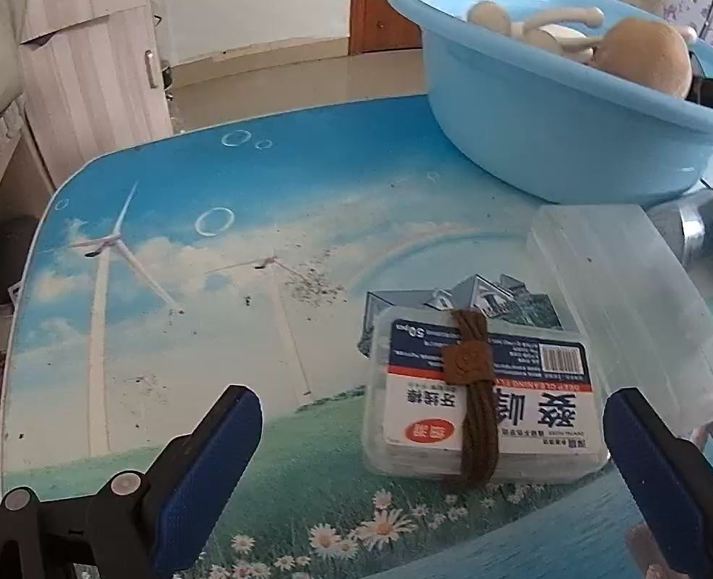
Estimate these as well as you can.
What's the camera depth reading for the point at (x=101, y=257)? Answer: 20.5 centimetres
What's the z-distance of the point at (x=555, y=94) from the camera? Answer: 15.5 centimetres
Relative to the camera, is the point at (x=661, y=502) nearer than the point at (x=556, y=441)? Answer yes or no. Answer: yes
Please compare the point at (x=181, y=57) and the point at (x=127, y=142) and say which is nearer to the camera. Answer: the point at (x=127, y=142)
Would you say the point at (x=300, y=246) sits under 40 centimetres away from the camera? Answer yes or no. Answer: yes
